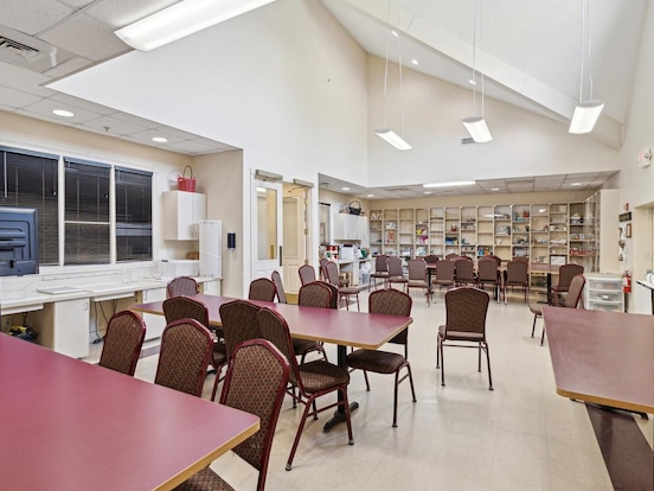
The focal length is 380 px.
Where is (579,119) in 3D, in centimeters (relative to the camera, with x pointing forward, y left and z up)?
(474, -301, 150)

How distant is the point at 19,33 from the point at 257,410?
119 inches

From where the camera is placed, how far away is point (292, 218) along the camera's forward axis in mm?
7958

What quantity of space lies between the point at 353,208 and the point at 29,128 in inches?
310

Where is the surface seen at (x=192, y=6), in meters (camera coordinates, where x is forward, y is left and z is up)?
(2.43, 0.86, 1.52)

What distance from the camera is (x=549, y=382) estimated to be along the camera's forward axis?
377cm

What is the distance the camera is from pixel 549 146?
8224 mm

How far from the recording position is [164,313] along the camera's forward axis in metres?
3.16

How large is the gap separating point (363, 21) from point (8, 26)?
7.20 meters

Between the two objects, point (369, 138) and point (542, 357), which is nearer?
point (542, 357)

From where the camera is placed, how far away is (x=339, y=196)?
35.4 feet

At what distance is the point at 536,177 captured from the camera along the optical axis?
27.9 ft

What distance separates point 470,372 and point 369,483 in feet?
7.47

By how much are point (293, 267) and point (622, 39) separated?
20.6ft

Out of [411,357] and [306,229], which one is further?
[306,229]

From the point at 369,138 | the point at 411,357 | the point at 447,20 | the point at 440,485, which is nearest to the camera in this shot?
the point at 440,485

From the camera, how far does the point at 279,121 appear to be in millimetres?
6763

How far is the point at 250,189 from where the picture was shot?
19.6 feet

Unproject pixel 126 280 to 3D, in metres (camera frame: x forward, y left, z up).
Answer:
(5.16, 2.79, -0.49)

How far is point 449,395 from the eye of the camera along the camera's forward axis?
11.3 feet

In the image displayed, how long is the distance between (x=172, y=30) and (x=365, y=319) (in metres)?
2.58

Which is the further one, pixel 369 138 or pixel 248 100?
pixel 369 138

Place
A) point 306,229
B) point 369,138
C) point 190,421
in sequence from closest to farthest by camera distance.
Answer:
1. point 190,421
2. point 306,229
3. point 369,138
